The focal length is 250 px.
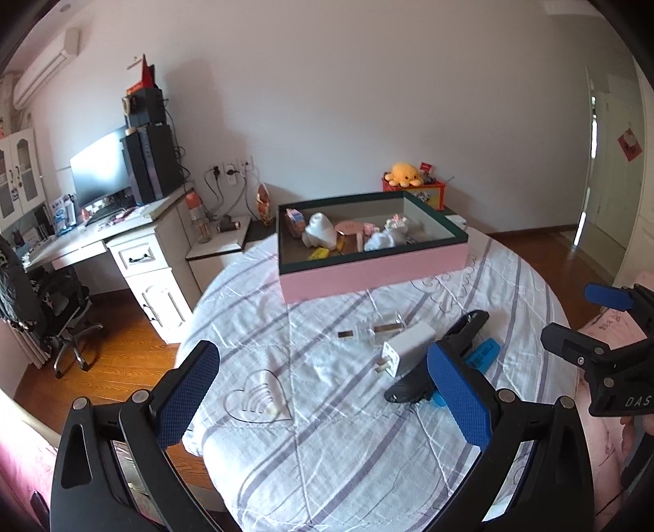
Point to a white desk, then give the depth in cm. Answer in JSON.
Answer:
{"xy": [135, 245], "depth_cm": 86.2}

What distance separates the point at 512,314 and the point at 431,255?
5.73 inches

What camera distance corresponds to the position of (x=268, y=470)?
0.511 ft

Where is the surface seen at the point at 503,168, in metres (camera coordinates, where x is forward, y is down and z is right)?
(1.441, -0.771, 1.399)

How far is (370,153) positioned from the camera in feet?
4.385

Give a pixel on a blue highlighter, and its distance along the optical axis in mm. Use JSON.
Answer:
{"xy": [482, 354], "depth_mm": 212}

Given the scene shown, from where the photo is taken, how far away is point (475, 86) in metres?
1.106

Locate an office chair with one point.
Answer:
[61, 310]

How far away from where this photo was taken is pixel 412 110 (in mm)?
1208

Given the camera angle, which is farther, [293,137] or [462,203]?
[462,203]

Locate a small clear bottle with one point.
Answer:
(376,329)

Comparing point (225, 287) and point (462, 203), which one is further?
point (462, 203)

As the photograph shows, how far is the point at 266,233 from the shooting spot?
128.5 centimetres

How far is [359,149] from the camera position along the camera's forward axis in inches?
52.01

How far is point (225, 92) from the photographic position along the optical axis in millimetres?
1038

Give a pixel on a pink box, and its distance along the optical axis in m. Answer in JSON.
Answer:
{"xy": [372, 274], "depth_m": 0.332}

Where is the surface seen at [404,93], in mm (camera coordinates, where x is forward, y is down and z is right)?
(1151, -1024, 484)

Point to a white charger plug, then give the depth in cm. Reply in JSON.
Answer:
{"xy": [403, 348], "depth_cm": 21.1}

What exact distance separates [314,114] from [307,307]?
48.72 inches

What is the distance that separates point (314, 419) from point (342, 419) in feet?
0.081

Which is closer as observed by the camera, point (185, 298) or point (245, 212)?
point (185, 298)

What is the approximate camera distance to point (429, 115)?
1.229 m

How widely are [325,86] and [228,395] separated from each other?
4.684 ft
